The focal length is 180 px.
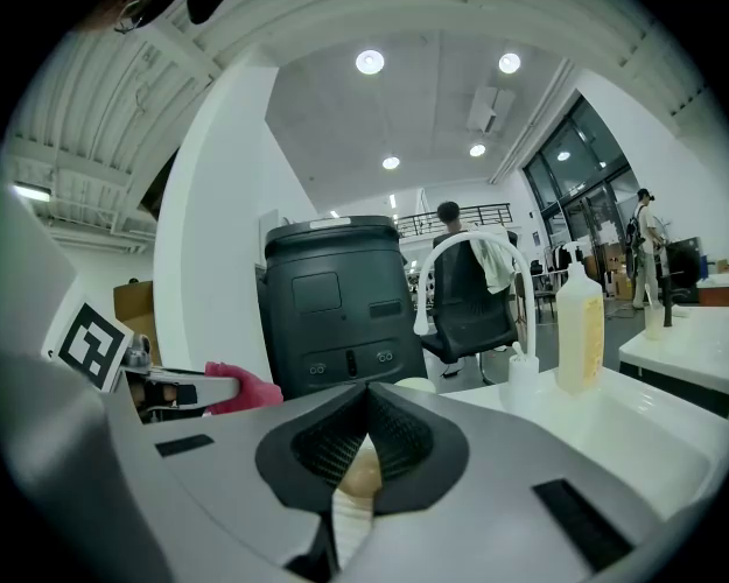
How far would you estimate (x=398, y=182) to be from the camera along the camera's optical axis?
5668 mm

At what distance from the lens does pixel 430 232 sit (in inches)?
229.25

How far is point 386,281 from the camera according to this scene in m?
0.616

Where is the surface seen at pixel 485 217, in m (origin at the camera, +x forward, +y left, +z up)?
(5.426, -4.417, 2.726)

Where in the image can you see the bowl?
[361,475]

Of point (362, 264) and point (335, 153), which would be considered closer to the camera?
point (362, 264)

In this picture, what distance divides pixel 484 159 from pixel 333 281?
764.6 cm

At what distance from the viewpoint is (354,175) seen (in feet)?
17.290

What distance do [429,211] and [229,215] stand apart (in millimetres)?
6571

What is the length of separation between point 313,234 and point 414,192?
6.600 metres

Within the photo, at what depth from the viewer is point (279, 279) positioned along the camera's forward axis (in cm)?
58.6

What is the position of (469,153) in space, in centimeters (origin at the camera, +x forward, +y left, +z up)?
(461.8, -358.6, 477.0)

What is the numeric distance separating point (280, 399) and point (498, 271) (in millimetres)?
839

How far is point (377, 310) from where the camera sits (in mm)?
594

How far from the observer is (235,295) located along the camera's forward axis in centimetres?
43.8

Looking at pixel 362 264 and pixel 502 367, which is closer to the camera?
pixel 362 264

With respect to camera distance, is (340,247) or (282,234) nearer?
(282,234)

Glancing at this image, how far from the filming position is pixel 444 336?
802 millimetres
